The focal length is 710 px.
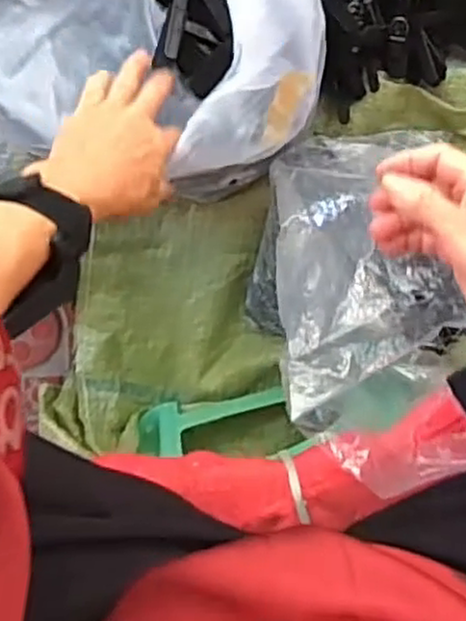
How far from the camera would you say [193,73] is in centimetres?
54.5

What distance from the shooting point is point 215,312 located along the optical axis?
67.2cm

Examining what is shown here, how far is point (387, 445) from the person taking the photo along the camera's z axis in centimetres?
48.6

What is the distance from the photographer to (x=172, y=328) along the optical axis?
680 mm

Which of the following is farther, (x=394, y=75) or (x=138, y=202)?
(x=394, y=75)

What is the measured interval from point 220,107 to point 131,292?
0.239 m

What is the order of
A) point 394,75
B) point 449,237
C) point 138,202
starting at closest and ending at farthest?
1. point 449,237
2. point 138,202
3. point 394,75

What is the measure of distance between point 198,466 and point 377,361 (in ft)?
0.490

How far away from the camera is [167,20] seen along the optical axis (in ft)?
1.705

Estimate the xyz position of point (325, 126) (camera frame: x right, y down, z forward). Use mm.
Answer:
(85, -170, 629)

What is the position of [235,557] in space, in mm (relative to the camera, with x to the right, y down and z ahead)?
(3, 115, 365)

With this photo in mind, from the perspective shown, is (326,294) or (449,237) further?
(326,294)

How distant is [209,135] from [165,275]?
206mm

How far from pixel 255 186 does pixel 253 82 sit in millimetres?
176

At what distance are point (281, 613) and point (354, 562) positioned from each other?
43mm

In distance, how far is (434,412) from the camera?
1.625 ft

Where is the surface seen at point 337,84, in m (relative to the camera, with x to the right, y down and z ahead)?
(0.094, -0.204, 0.608)

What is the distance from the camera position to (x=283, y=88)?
0.482 meters

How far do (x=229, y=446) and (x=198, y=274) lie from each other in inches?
6.37

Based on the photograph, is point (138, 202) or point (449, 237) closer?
point (449, 237)

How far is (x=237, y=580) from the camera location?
0.353 meters

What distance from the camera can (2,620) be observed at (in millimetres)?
302

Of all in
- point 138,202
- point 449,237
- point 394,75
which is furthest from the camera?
point 394,75
